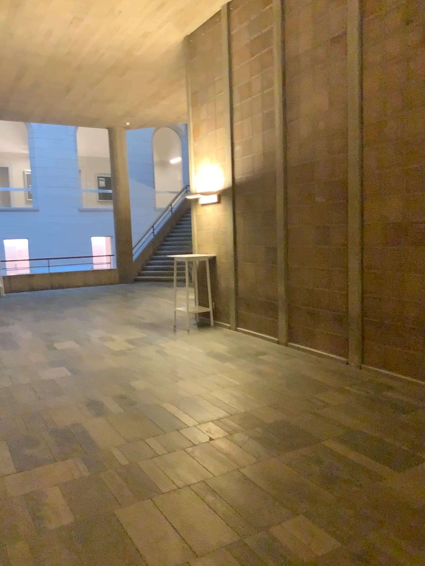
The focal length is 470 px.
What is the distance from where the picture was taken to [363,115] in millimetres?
4879

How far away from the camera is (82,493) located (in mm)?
2791

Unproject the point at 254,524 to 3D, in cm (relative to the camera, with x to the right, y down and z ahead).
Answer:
(22, 129, 246)

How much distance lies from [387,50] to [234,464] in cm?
401

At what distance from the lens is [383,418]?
12.4 feet

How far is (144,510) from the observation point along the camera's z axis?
260cm

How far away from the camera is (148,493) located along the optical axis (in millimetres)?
2777

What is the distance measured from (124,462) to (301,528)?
50.7 inches

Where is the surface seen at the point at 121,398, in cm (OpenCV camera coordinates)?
(-83, 112, 436)

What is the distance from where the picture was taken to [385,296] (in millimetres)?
4738

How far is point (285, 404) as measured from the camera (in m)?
4.11

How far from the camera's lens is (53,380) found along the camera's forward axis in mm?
4871

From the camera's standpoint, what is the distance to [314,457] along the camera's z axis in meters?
3.15

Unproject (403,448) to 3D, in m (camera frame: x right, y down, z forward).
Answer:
(1.32, 1.19, 3.25)

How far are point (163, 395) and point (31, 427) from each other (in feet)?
3.88

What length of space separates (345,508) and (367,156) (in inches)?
137
